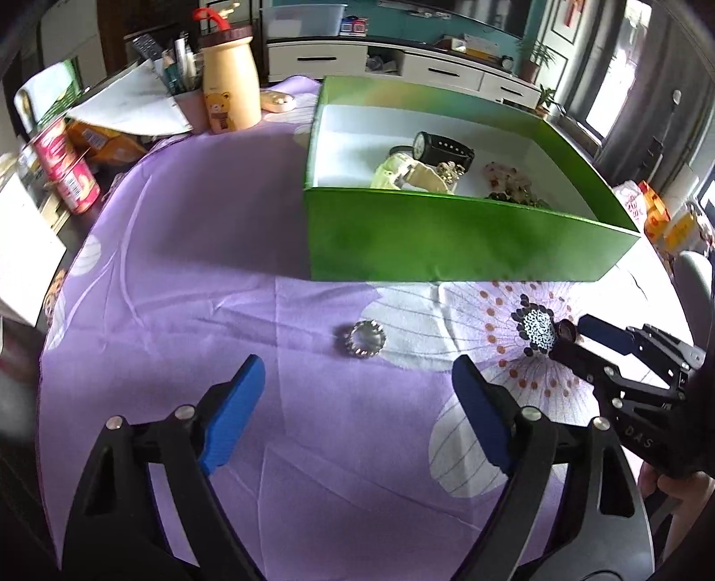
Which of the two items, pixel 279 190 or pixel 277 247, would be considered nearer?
pixel 277 247

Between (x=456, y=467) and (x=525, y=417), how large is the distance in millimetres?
76

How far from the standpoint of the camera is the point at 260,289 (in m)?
0.16

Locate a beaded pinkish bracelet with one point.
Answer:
[506, 177]

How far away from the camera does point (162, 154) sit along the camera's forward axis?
0.817 feet

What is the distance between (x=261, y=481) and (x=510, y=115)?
0.41 m

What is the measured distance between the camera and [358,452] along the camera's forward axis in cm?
12.0

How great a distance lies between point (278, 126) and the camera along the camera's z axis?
0.932ft

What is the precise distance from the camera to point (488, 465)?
0.12m

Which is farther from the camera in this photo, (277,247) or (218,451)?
(277,247)

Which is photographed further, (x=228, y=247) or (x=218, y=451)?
(x=228, y=247)

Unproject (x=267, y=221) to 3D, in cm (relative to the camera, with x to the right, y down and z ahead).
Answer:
(-6.8, -4.6, 19.6)

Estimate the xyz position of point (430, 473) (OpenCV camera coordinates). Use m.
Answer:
(0.038, 0.100, 0.115)

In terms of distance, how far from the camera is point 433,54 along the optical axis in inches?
49.24

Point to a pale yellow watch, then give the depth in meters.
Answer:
(401, 172), 0.187 meters

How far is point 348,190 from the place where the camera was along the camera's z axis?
11.3cm

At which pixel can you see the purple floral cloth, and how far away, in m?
(201, 268), 0.168 m

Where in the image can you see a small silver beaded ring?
(366, 339)

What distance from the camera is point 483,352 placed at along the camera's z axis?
15.5 centimetres

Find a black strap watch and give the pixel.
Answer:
[439, 145]

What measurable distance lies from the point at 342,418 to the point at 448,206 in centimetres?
11.8

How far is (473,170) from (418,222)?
18.8 centimetres
